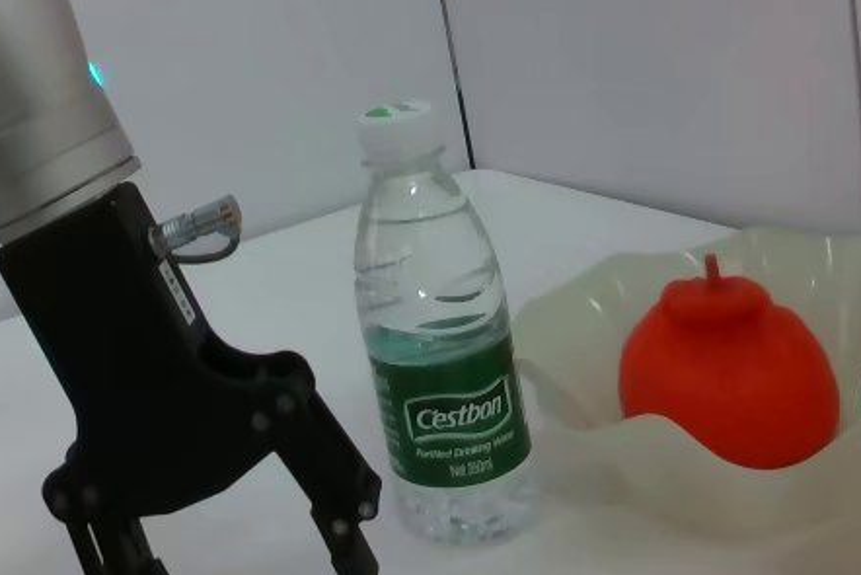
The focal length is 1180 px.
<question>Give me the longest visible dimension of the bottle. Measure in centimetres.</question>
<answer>Somewhere around 18.0 centimeters.</answer>
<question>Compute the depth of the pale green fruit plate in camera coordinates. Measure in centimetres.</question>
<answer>Estimated at 56.5 centimeters.</answer>
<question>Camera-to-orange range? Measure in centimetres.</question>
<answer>Approximately 47.9 centimeters.</answer>
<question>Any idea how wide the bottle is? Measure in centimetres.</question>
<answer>Best guess: 5.8 centimeters.</answer>
